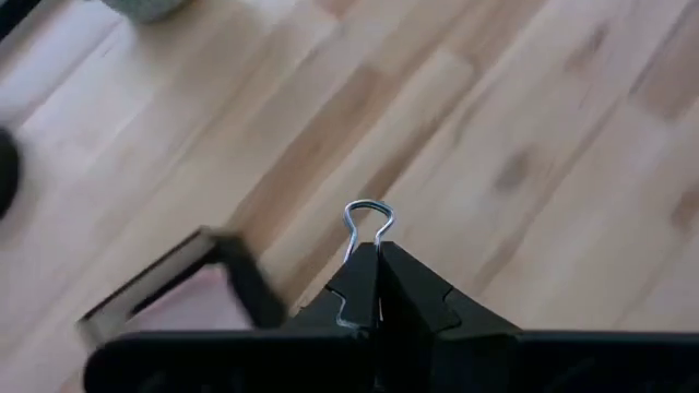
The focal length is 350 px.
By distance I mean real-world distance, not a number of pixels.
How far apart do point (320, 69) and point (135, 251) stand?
216 millimetres

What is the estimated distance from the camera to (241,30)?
0.325 m

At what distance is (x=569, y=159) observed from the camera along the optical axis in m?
0.264

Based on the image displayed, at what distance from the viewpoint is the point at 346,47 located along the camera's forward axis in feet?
1.010

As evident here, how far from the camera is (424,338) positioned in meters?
0.061

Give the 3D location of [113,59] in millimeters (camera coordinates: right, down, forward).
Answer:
(-228, -133, 334)

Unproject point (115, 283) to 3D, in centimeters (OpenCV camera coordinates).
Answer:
(-19.0, 6.7, 28.2)

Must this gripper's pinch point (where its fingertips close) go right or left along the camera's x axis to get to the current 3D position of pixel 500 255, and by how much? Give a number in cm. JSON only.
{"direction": "right", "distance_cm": 9.7}

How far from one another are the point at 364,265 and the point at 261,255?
20.3cm

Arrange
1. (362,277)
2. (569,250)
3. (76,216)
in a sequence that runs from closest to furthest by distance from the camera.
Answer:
(362,277), (569,250), (76,216)

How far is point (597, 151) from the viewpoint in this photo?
263 millimetres

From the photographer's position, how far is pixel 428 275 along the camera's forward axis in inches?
3.16

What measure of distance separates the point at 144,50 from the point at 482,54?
0.308 m

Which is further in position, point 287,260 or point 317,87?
point 317,87

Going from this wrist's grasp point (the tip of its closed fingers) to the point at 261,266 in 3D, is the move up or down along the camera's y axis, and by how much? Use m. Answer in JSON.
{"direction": "down", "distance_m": 0.033}

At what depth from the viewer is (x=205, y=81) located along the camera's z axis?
0.316 m

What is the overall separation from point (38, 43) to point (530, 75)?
0.463 metres

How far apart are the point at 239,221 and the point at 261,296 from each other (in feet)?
0.214

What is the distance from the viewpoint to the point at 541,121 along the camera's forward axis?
0.273 meters

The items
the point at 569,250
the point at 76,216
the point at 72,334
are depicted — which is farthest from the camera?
the point at 76,216

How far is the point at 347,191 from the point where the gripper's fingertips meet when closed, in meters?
0.171

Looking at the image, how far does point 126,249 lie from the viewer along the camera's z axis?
11.31 inches

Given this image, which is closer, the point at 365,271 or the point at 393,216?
the point at 365,271

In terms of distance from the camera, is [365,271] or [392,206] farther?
[392,206]

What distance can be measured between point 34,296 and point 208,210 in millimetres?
159

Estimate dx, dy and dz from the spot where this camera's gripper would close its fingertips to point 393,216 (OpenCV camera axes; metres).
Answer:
(0.021, -0.006, 0.157)

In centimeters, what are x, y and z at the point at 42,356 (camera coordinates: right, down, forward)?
(-24.2, 12.3, 27.4)
